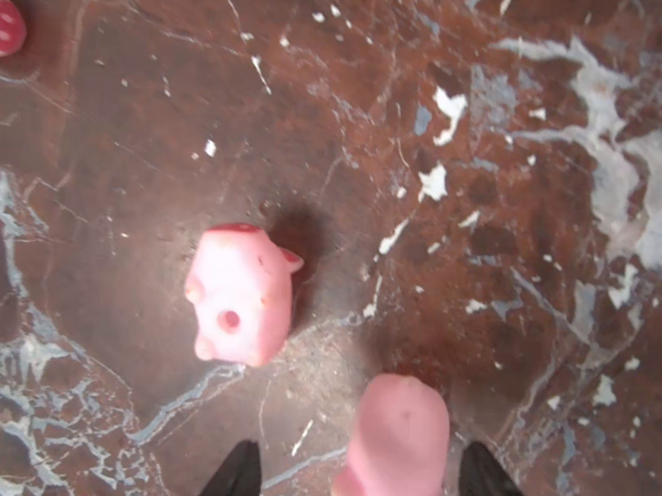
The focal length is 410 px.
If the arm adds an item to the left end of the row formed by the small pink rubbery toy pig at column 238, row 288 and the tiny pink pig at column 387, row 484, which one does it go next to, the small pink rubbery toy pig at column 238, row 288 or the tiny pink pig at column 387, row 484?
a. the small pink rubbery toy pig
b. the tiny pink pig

a.

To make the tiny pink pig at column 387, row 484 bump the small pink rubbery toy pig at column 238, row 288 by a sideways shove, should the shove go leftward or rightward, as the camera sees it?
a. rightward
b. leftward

b.

